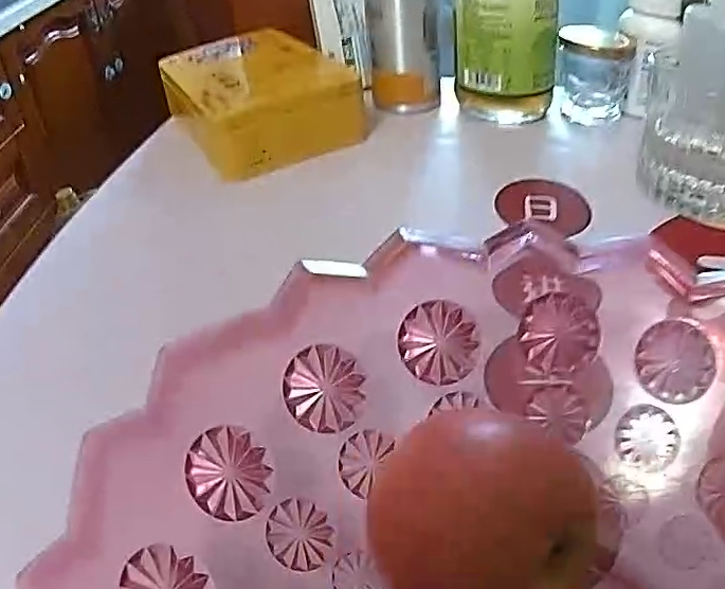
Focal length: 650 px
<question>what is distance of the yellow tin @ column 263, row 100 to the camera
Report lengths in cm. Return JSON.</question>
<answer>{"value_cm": 40.0}</answer>
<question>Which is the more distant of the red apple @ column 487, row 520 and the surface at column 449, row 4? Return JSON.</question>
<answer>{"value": "surface at column 449, row 4"}</answer>
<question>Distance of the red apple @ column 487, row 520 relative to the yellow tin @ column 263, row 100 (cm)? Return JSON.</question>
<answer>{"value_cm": 32.5}</answer>
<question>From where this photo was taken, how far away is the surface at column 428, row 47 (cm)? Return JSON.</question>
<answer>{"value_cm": 44.7}</answer>
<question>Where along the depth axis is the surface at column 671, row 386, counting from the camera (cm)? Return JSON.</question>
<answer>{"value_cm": 20.7}</answer>
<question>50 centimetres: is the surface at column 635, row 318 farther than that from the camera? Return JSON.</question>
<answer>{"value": false}</answer>
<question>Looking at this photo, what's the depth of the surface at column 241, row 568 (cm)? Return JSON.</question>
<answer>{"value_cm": 17.5}</answer>
